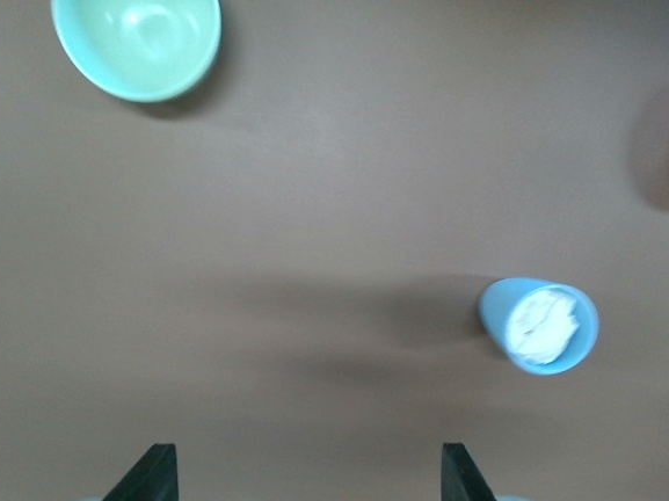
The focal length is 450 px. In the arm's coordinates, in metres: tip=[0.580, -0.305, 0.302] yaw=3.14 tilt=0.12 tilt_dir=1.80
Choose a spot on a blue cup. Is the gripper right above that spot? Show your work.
Blue cup: at (499, 300)
Going straight down, the gripper lands at: (320, 281)
Offset right in the picture: about 0.168 m
Offset up in the picture: about -0.012 m
Picture right, in the arm's axes = (cos(yaw), sin(yaw)) = (cos(3.14), sin(3.14)) = (-1.000, 0.002)
Picture up, in the arm's axes = (-sin(yaw), cos(yaw)) = (-0.002, -1.000)
Move = offset right * picture right + offset up * picture up = 0.168 * (-1.000, 0.002) + (-0.012) * (-0.002, -1.000) = (-0.168, 0.012) m
Target = tip + move = (0.580, -0.305) + (-0.168, 0.012) = (0.412, -0.293) m
Distance to move = sqrt((-0.168)^2 + 0.012^2) = 0.168 m
Lined up (within 0.02 m)? 0.168 >= 0.02, so no
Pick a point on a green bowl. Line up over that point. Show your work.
Green bowl: at (145, 51)
Going straight down, the gripper lands at: (320, 281)
Offset right in the picture: about -0.155 m
Offset up in the picture: about 0.225 m
Picture right, in the arm's axes = (cos(yaw), sin(yaw)) = (cos(3.14), sin(3.14)) = (-1.000, 0.002)
Picture up, in the arm's axes = (-sin(yaw), cos(yaw)) = (-0.002, -1.000)
Move = offset right * picture right + offset up * picture up = -0.155 * (-1.000, 0.002) + 0.225 * (-0.002, -1.000) = (0.155, -0.225) m
Target = tip + move = (0.580, -0.305) + (0.155, -0.225) = (0.735, -0.530) m
Distance to move = sqrt(0.155^2 + (-0.225)^2) = 0.273 m
Lined up already (within 0.02 m)? 0.273 >= 0.02, so no
